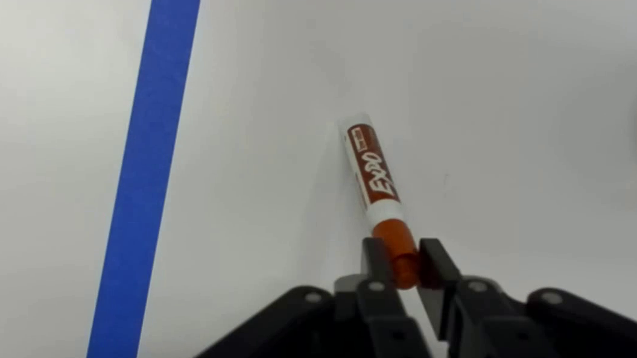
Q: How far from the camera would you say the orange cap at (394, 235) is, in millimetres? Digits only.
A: 175
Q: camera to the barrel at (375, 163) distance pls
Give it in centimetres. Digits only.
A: 21.3
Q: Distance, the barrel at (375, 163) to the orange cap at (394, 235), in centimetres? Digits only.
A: 5.1
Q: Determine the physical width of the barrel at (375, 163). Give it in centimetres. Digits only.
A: 1.6
